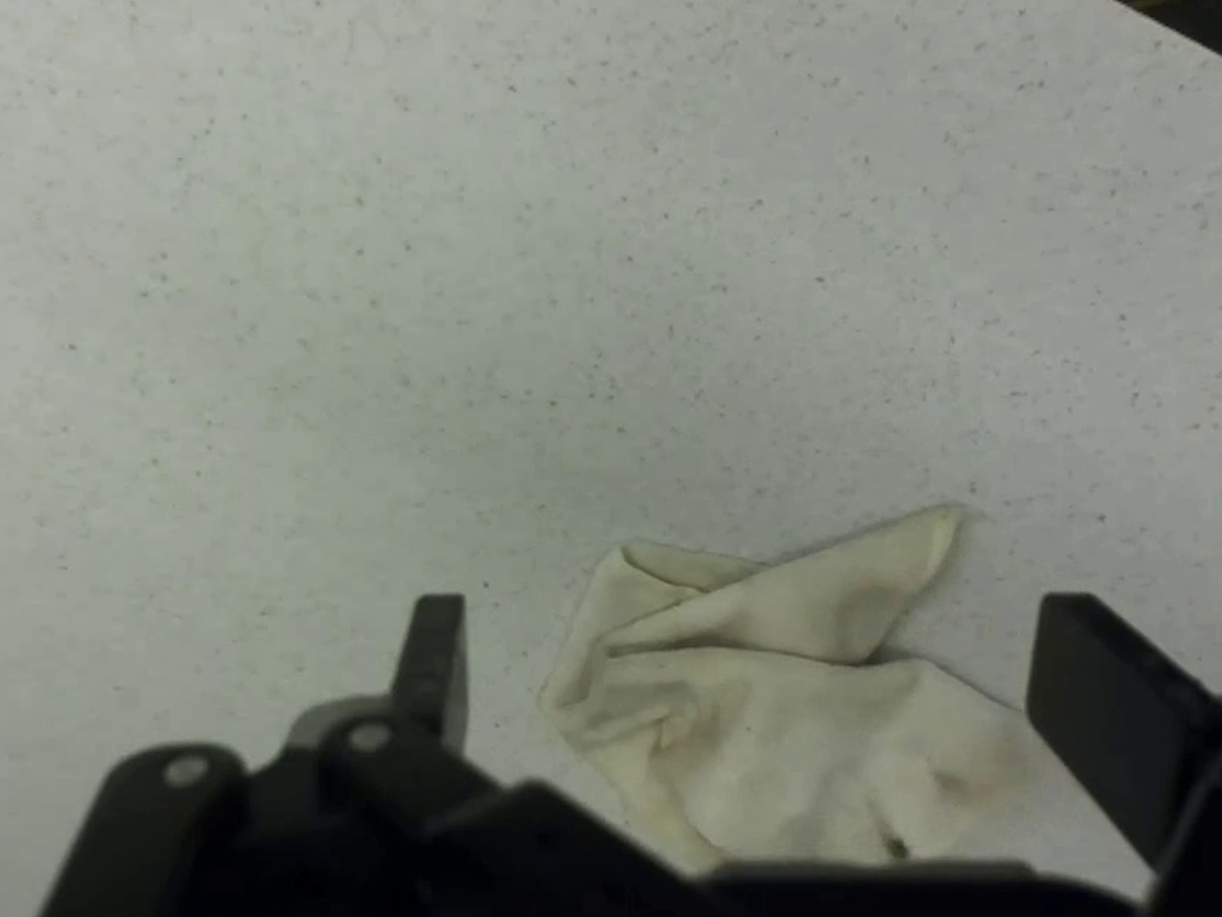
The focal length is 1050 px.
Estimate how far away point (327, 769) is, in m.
0.111
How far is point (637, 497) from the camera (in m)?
0.404
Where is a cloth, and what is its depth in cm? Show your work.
Location: (782, 754)
Opposite edges: (558, 727), (957, 679)
Size in the image = sqrt((957 - 558)^2 + (727 - 679)^2) = 402 px
Real size: about 16.0 cm
Depth = focal length * real size / size in the image = 1050 * 16.0 / 402 = 41.8 cm
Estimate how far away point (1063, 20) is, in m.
0.327
